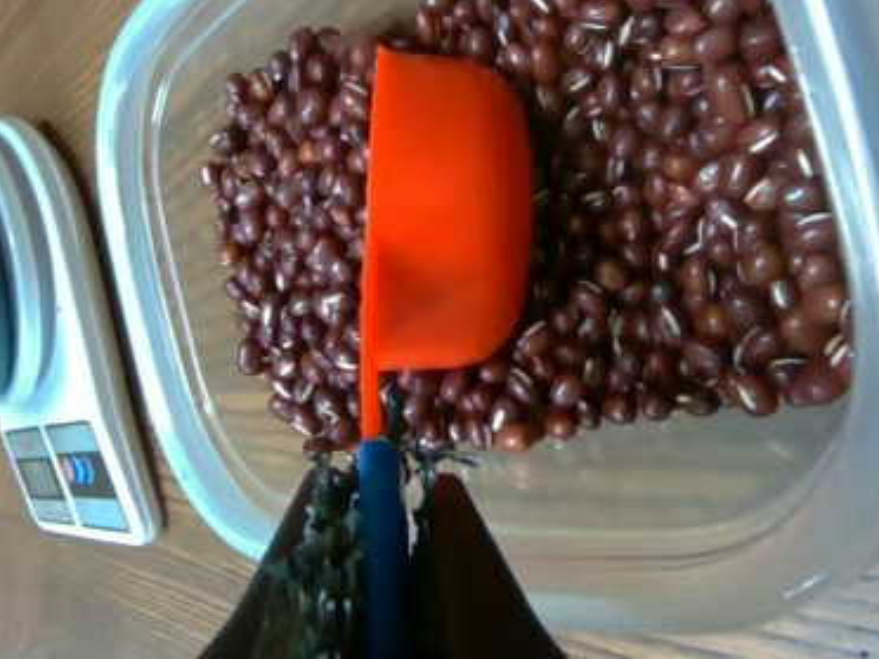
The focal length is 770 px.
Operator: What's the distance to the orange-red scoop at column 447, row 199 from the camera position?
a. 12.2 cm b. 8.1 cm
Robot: a
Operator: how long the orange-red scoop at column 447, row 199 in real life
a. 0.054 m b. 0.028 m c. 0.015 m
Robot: a
